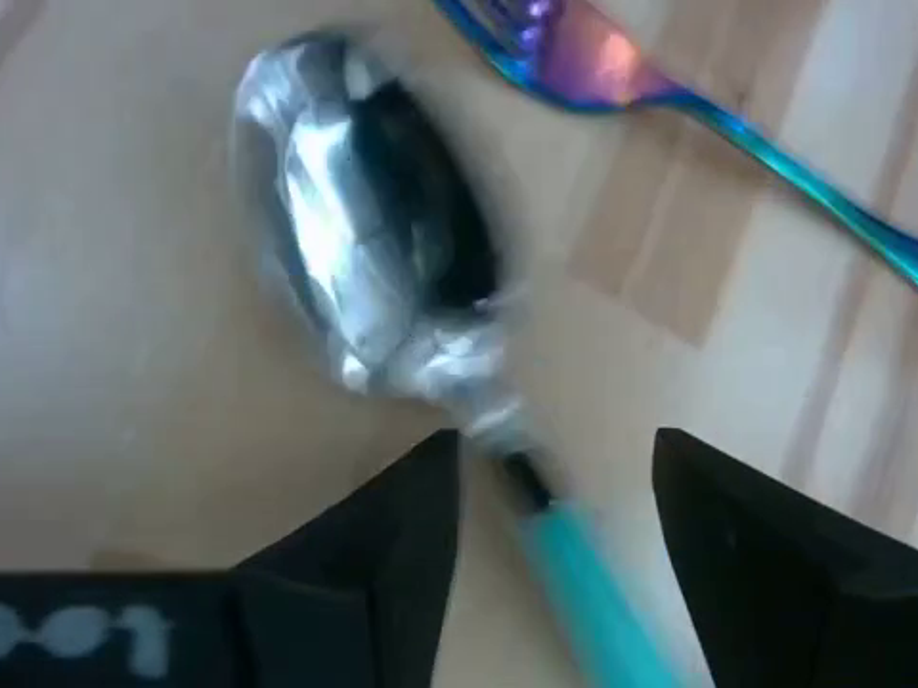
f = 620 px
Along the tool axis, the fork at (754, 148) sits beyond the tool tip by 5.2 centimetres.
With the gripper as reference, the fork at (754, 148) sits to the right.
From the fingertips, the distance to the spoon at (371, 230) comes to 5.1 centimetres.
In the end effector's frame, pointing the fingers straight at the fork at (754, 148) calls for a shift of 4.6 centimetres right and 5.1 centimetres up.
